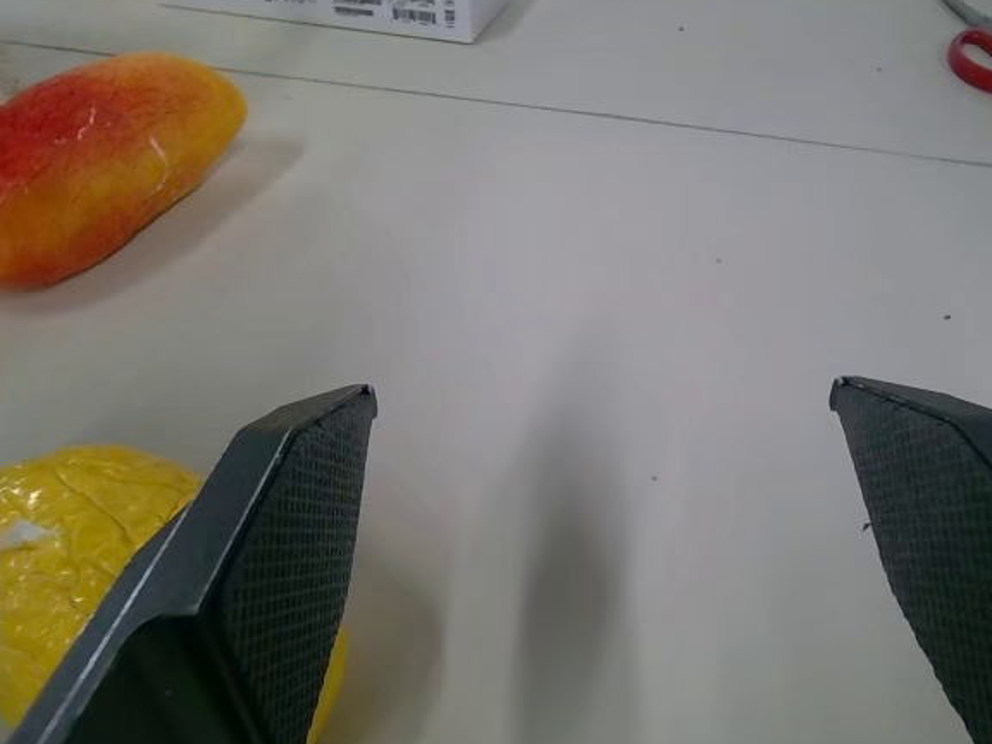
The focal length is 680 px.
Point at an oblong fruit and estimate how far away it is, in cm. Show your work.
Location: (109, 142)
Edge pixels: (63, 73), (141, 228)
Size in pixels = sqrt((141 - 63)^2 + (228 - 73)^2) = 174 px
Physical size ≈ 5.1 cm
Distance = focal length * physical size / size in pixels = 680 * 5.1 / 174 = 19.9 cm
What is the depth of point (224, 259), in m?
0.222
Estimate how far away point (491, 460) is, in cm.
16.9
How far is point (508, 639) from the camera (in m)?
0.138
